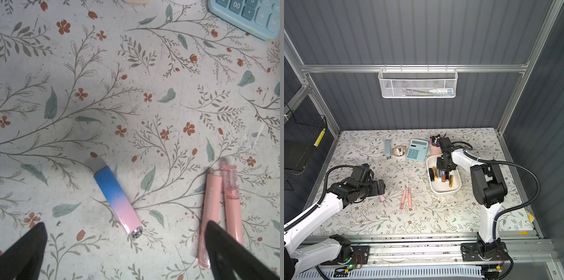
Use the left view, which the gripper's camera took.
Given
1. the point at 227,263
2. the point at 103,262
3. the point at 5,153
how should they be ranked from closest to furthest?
the point at 227,263 → the point at 5,153 → the point at 103,262

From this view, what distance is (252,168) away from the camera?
24.3 cm

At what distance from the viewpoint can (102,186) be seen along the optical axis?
16.4cm

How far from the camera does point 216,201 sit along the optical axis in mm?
206

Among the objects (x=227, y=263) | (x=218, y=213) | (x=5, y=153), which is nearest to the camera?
(x=227, y=263)

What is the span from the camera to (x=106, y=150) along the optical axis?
187 mm

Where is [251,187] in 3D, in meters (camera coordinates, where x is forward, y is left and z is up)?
(0.240, -0.154, -0.062)

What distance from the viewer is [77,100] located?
18.1 centimetres

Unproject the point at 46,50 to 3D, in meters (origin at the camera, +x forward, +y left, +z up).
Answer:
(0.174, 0.108, 0.097)

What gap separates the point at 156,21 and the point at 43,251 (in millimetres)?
258

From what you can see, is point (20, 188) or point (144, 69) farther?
point (144, 69)

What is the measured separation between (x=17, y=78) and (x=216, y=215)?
0.905 ft

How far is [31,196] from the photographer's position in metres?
0.16

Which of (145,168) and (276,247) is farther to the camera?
(276,247)

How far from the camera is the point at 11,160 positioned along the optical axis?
0.514ft

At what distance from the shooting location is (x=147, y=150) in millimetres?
201

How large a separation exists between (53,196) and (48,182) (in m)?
0.02

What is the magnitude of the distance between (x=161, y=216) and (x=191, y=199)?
1.75 inches

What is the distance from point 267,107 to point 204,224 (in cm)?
18.9

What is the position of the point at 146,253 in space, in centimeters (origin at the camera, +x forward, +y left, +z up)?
(19.2, -0.7, -12.5)

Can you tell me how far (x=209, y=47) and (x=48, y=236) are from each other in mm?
305

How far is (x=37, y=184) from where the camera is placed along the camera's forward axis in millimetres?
163
